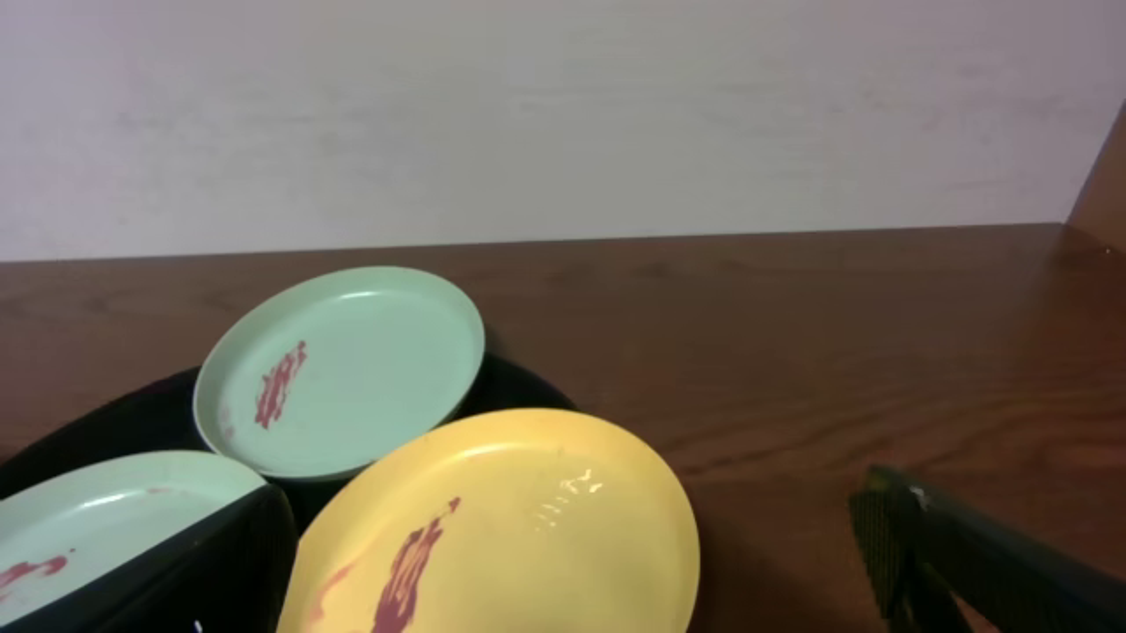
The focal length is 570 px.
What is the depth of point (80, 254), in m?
0.61
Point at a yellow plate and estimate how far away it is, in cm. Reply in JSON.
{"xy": [514, 528], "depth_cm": 27.3}
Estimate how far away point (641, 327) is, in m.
0.45
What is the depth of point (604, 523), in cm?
26.7
